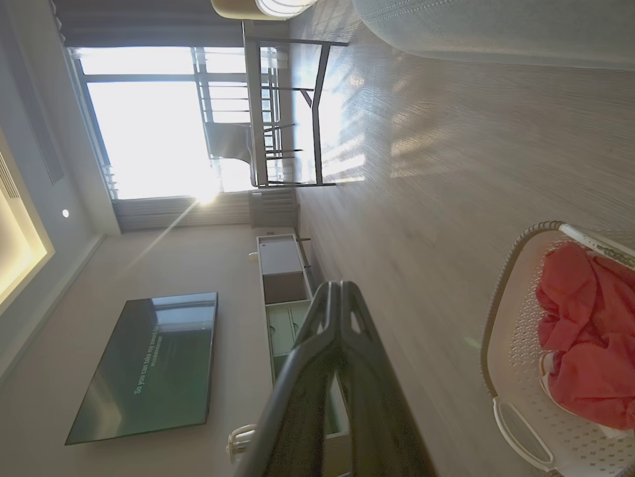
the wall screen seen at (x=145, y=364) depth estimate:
2.45 m
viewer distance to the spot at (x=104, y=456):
1.96 m
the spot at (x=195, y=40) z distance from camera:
3.27 m
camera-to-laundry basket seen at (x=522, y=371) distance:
0.46 m
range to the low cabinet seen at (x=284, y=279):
2.49 m
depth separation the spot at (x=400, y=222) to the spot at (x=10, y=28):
1.76 m
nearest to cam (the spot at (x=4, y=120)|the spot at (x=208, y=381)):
The spot at (x=208, y=381)
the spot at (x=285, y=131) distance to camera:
3.43 m
